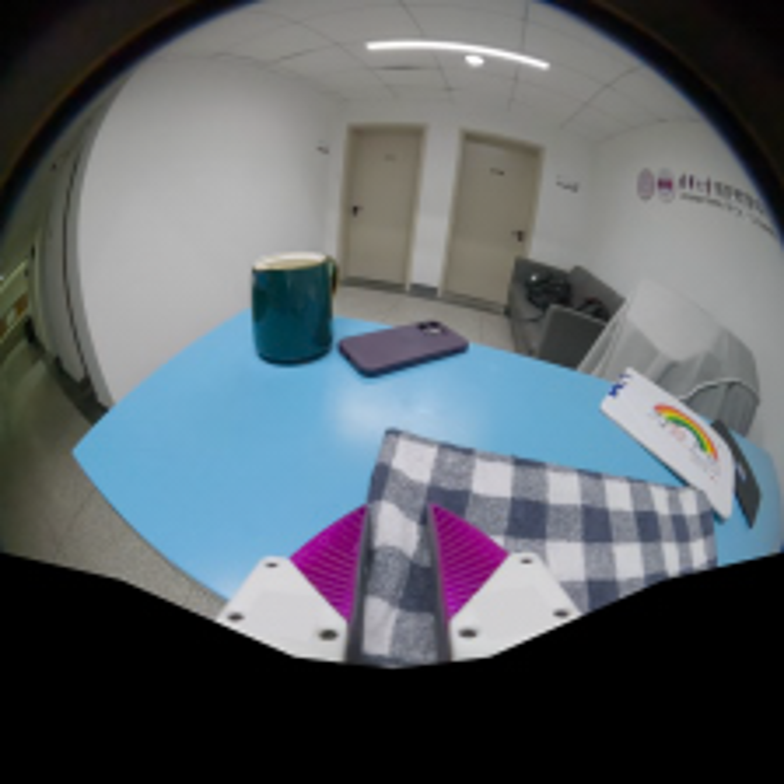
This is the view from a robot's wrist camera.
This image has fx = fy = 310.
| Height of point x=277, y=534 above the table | 0.0 centimeters |
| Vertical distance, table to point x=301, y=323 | 5.2 centimeters |
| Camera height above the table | 18.3 centimeters |
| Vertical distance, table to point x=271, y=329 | 4.7 centimeters |
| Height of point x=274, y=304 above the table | 7.5 centimeters |
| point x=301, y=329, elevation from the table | 4.5 centimeters |
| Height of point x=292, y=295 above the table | 8.4 centimeters |
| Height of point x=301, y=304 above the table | 7.2 centimeters |
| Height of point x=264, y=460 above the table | 0.0 centimeters |
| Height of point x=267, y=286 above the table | 9.5 centimeters |
